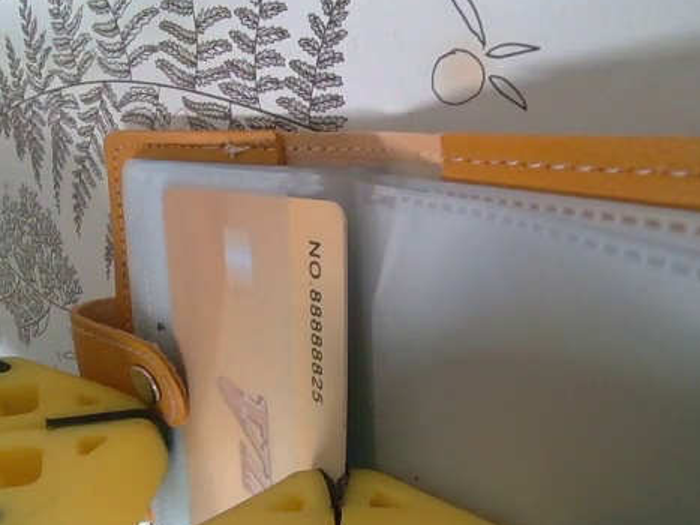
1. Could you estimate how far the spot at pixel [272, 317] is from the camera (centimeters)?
9.4 centimeters
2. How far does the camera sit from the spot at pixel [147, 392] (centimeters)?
12.3 centimeters
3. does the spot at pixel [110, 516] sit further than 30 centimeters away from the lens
nope
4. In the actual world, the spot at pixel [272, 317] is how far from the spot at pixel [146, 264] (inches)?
1.7 inches
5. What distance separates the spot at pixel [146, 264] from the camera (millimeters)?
124 millimeters
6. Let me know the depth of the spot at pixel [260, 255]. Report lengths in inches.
3.7 inches
